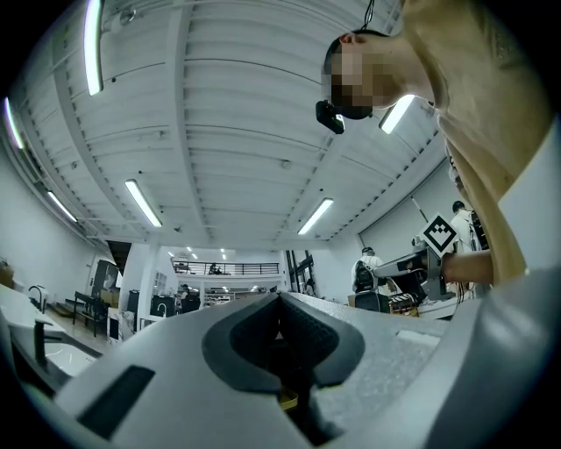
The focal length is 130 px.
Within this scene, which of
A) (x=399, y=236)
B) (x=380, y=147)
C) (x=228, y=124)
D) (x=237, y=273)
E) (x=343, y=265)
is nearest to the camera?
(x=228, y=124)

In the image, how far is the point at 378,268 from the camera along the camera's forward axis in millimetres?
250

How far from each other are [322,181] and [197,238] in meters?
3.309

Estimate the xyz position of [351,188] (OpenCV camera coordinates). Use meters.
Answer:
(1.434, -0.740, 2.375)

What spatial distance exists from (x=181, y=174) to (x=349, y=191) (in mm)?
2900

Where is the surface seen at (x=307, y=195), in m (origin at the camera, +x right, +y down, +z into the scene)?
(0.516, -0.547, 2.391)

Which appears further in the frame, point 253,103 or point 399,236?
point 399,236

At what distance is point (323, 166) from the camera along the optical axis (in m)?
1.809

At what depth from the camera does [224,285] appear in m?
4.399

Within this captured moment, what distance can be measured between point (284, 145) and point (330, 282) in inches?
172.85

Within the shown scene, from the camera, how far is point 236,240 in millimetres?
3595

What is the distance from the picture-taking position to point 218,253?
4260mm

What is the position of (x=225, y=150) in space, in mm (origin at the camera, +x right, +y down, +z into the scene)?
(-695, -973, 1509)

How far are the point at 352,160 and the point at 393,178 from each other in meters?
1.302

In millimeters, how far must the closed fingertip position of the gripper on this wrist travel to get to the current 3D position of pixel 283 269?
4695

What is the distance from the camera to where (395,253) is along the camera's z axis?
8.160 ft

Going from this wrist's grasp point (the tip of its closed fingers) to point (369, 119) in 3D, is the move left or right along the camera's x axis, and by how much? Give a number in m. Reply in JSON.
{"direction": "right", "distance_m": 1.184}

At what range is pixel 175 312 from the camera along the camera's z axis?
2.562m

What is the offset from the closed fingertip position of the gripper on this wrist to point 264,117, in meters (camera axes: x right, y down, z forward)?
(-0.178, -1.274, 1.128)

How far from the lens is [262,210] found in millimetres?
2654

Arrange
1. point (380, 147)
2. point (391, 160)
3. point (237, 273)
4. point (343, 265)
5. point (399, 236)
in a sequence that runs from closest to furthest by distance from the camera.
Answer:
point (380, 147)
point (391, 160)
point (399, 236)
point (343, 265)
point (237, 273)

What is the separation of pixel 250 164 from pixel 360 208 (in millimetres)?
2799

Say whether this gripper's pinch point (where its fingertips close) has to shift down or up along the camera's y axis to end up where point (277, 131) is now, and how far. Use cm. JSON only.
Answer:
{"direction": "up", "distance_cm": 119.2}

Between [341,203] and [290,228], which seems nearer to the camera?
[341,203]

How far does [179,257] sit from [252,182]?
436.7 centimetres

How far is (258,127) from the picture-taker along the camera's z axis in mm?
1332

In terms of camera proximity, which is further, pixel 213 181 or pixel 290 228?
pixel 290 228
